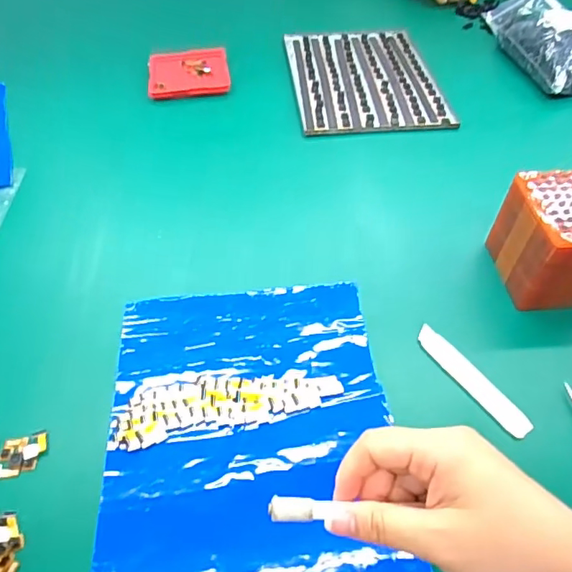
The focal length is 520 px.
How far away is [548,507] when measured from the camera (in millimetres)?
229

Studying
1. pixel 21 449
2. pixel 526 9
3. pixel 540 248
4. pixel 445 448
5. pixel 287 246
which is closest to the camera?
pixel 445 448

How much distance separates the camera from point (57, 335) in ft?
1.37

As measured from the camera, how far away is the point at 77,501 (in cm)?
32.8

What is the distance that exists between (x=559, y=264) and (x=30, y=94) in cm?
62.6

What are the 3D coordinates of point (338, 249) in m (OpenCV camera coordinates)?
(0.048, -0.033, 0.477)

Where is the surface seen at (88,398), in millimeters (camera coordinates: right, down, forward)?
(-144, 82, 378)

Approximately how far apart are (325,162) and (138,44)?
1.141ft

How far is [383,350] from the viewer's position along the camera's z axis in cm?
39.9

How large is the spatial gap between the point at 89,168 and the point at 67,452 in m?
0.32

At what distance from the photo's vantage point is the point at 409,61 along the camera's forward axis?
0.69 m

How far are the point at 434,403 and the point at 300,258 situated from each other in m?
0.17

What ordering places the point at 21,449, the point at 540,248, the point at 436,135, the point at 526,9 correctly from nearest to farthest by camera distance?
the point at 21,449 → the point at 540,248 → the point at 436,135 → the point at 526,9

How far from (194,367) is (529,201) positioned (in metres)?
0.29

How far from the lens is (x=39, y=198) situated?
20.87 inches

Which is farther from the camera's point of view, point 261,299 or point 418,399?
point 261,299

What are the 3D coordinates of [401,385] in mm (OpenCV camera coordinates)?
(84, 73, 379)

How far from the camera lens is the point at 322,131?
1.939 ft

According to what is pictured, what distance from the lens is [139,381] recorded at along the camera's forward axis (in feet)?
1.28

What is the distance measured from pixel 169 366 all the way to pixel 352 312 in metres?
0.15

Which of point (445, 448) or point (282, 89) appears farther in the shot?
point (282, 89)

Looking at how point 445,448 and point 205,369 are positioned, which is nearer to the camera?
point 445,448

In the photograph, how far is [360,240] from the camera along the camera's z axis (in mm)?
484
